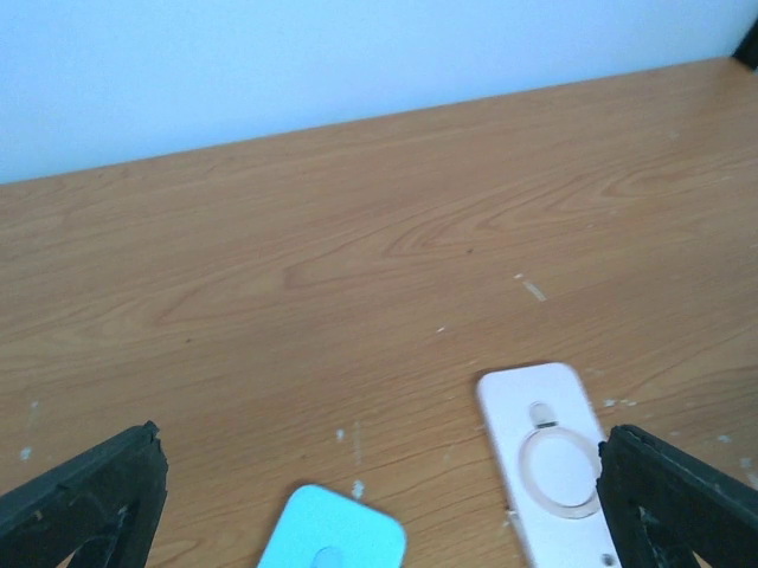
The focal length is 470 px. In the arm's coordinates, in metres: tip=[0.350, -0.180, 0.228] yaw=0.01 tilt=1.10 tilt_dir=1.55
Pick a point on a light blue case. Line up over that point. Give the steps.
Light blue case: at (325, 529)
Spot straight below the gripper: below the picture
Gap right in the picture ≈ -0.023 m
Gap up in the picture ≈ 0.023 m
Picture right, in the arm's axes = (cos(yaw), sin(yaw)) = (cos(0.01), sin(0.01)) = (1.000, 0.010)
Picture up, in the arm's axes = (-sin(yaw), cos(yaw)) = (-0.010, 1.000)
Move = gap right × picture right + gap up × picture up = -0.023 × (1.000, 0.010) + 0.023 × (-0.010, 1.000) = (-0.023, 0.023) m
New position = tip + move = (0.350, -0.180) + (-0.023, 0.023) = (0.327, -0.157) m
Length of the move = √((-0.023)² + 0.023²) = 0.033 m
Lined up before moving (within 0.02 m)? 0.033 ≥ 0.02, so no
